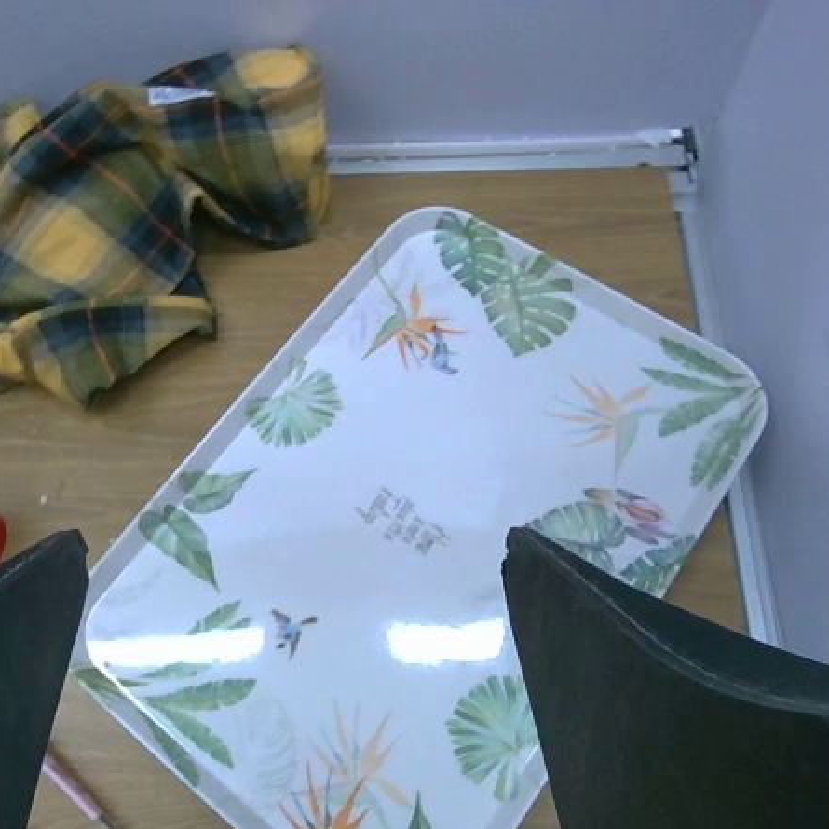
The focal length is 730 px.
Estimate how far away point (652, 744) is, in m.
0.084
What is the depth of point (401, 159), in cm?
63.3
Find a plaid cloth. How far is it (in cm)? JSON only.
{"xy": [4, 246], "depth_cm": 53.9}
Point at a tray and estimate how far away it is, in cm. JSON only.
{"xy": [298, 634], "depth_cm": 47.7}
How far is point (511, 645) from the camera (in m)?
0.462
